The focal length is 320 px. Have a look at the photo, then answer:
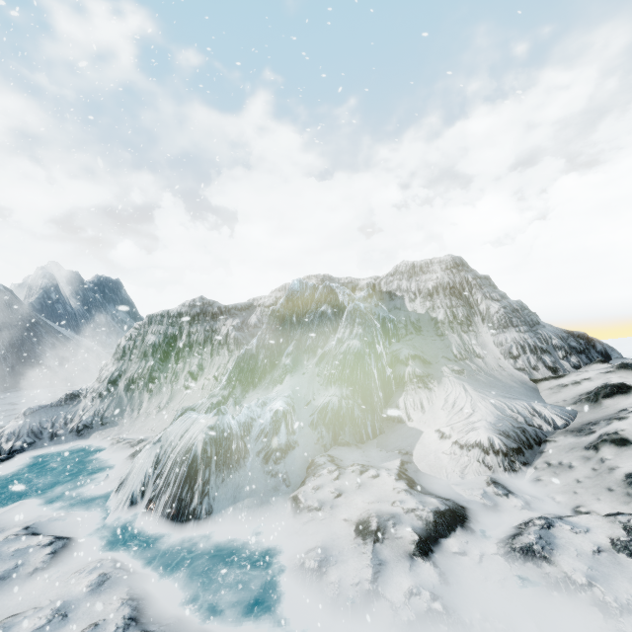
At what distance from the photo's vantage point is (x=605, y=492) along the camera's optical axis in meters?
4.78

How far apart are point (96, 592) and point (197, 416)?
3.72 m

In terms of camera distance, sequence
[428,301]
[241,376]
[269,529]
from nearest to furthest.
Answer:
[269,529]
[241,376]
[428,301]

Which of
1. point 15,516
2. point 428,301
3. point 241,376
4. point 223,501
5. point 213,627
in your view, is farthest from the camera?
point 428,301

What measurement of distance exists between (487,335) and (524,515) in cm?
749

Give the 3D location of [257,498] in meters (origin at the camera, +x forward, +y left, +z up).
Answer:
(5.84, 1.09, -3.37)

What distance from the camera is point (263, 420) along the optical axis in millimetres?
7867

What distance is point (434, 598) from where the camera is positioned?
356 centimetres

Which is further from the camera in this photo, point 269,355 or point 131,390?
point 131,390

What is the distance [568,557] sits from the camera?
3822 mm

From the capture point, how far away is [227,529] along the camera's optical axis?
5.36m

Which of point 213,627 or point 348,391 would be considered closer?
point 213,627

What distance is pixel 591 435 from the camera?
595cm

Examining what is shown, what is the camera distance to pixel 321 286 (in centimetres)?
1384

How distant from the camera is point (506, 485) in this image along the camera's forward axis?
5.58 m

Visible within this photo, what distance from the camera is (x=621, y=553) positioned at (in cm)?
377

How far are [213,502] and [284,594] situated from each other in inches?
87.8

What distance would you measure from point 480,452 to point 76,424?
13.2 m

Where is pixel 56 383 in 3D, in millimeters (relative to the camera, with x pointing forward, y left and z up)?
(27391, 22469, -5863)

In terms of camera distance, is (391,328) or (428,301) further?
(428,301)

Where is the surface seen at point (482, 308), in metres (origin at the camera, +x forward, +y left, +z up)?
(11.98, -6.31, 0.28)

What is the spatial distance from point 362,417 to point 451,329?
541 cm

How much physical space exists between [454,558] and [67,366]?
3616cm
